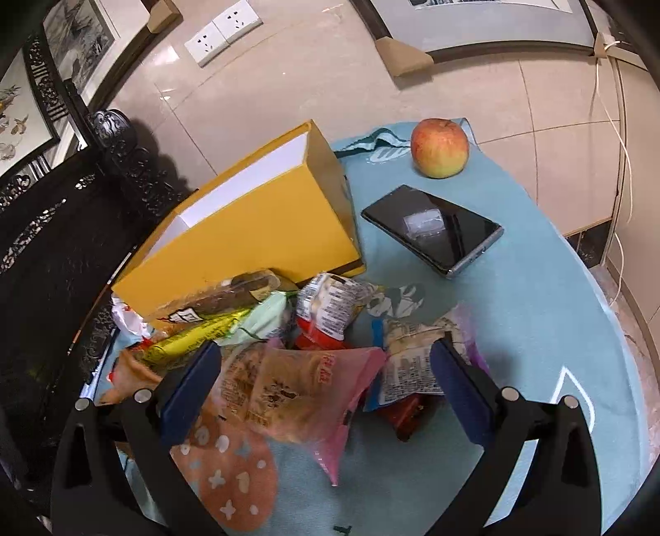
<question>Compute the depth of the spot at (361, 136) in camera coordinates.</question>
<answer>I'd estimate 18.4 inches.</answer>
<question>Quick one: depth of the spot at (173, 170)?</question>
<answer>21.9 inches.</answer>
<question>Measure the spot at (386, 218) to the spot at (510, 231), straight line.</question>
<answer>Looks like 5.2 inches.</answer>
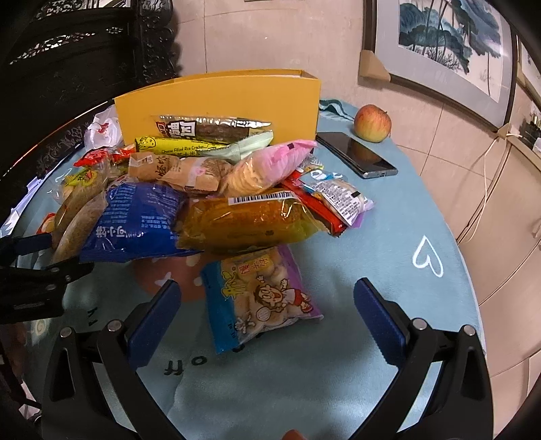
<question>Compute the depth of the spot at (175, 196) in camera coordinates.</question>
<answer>I'd estimate 7.0 inches.</answer>
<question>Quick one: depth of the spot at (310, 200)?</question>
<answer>7.6 inches.</answer>
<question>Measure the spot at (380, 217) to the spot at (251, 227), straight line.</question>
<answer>Looks like 5.8 inches.</answer>
